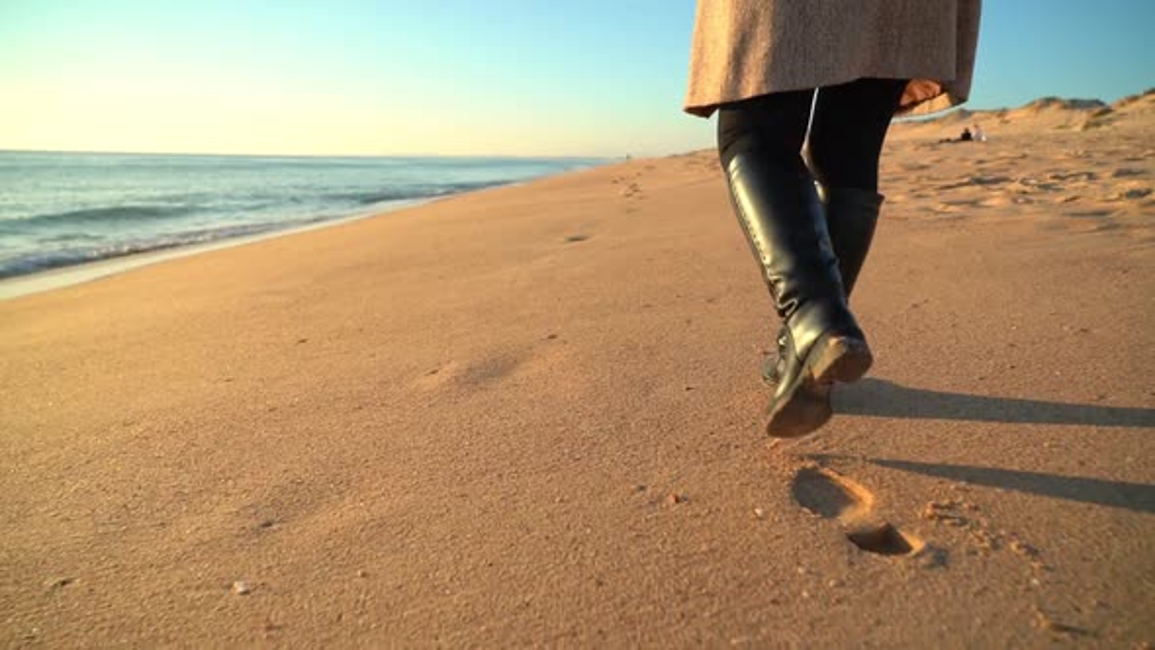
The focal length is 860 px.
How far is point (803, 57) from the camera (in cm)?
126.0
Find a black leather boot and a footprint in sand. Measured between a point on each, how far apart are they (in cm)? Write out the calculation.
Black leather boot: pixel (797, 288), depth ≈ 121.7 cm
Footprint in sand: pixel (852, 511), depth ≈ 113.9 cm
Offset in the image plane ≈ 30.5 cm
Depth offset = 121.7 - 113.9 = 7.8 cm
Straight-line distance = √(offset in the image plane² + depth offset²) = √(30.5² + 7.8²) = 31.5 cm
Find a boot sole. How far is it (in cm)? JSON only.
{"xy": [819, 386], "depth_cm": 116.8}
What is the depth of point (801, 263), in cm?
122.6
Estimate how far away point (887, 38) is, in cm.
127.8
